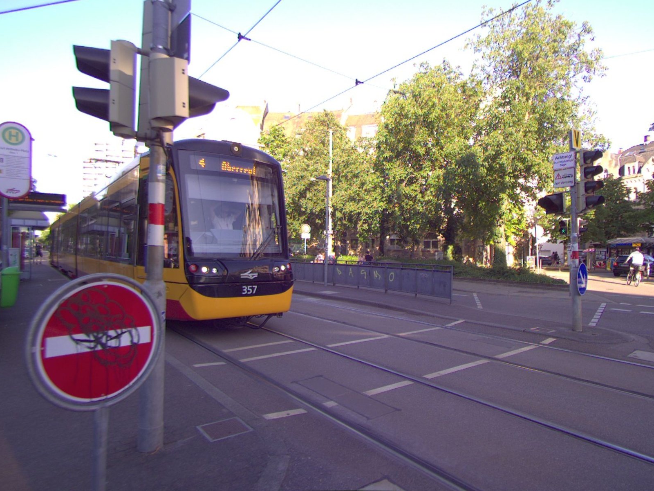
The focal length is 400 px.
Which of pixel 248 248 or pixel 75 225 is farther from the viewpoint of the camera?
pixel 75 225

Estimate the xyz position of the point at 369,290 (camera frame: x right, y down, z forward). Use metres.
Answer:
(1.28, 1.30, 11.90)

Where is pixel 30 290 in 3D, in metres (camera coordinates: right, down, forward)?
(-7.63, 1.13, 10.93)

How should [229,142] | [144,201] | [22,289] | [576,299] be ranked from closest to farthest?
1. [144,201]
2. [229,142]
3. [22,289]
4. [576,299]

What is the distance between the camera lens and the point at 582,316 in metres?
8.79

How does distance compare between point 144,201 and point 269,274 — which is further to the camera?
point 269,274

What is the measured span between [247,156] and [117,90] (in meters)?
5.11

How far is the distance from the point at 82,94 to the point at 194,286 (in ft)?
13.0

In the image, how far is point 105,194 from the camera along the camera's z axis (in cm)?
1562

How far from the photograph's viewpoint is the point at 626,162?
57913 mm

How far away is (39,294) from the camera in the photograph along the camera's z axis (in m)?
10.3

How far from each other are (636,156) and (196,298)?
2809 inches

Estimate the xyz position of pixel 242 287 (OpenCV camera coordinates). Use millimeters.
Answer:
(-1403, 674, 6812)

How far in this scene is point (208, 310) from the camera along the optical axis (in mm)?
6586

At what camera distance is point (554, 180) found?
7675 mm

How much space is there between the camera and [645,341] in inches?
249

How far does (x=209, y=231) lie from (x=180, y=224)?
2.06ft

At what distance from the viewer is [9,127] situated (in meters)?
7.92

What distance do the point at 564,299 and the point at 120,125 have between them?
43.3ft

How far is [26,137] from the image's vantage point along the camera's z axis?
8047 mm

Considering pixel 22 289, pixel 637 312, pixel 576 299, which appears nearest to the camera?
pixel 637 312

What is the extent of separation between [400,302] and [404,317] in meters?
1.41

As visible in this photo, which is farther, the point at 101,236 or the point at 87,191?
the point at 87,191
